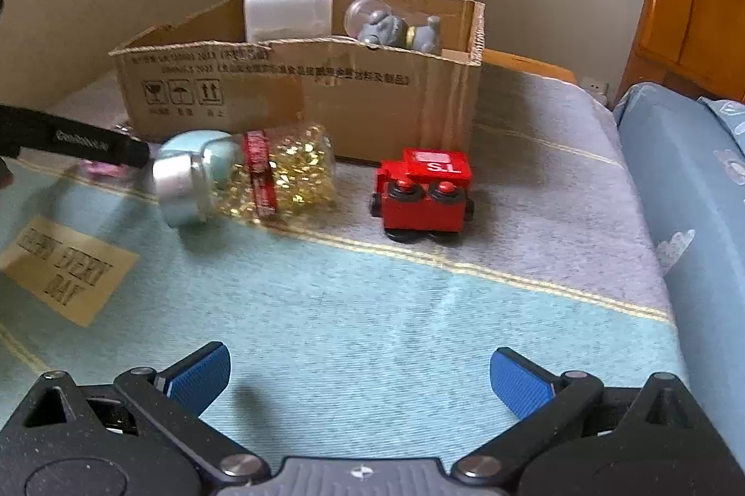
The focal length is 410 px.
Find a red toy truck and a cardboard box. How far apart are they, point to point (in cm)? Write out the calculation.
Red toy truck: at (418, 197), depth: about 19.6 cm
Cardboard box: at (192, 74), depth: about 22.8 cm
Gap across the image: about 16.3 cm
Depth gap = 22.8 - 19.6 = 3.2 cm
Distance = sqrt(gap across the image^2 + depth gap^2) = sqrt(16.3^2 + 3.2^2) = 16.6 cm
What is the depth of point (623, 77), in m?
0.888
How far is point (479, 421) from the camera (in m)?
0.147
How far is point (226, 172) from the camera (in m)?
0.191
